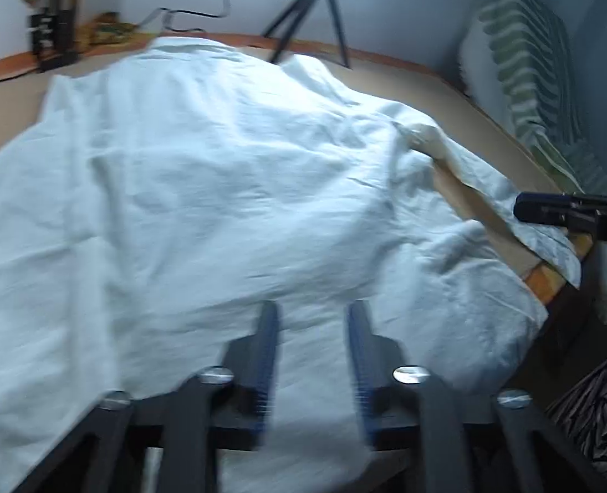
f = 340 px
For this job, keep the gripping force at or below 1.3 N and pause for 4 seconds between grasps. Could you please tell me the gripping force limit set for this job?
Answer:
The gripping force limit is 1.3 N.
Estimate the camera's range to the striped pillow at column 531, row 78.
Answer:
Maybe 64 centimeters.
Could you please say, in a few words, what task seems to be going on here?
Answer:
Handling or folding a white garment
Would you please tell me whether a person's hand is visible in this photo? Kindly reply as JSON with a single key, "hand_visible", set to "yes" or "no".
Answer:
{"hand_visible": "no"}
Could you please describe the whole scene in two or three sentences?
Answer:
A white garment is spread out over a brown surface, with the two dark fingers of a gripper reaching in from the bottom of the view. Black legs like those of a tripod and some dark cables are at the back, and a striped pillow is at the upper right. Part of another dark gripper-like tool comes in from the right edge.
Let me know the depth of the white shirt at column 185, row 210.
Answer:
About 24 centimeters.
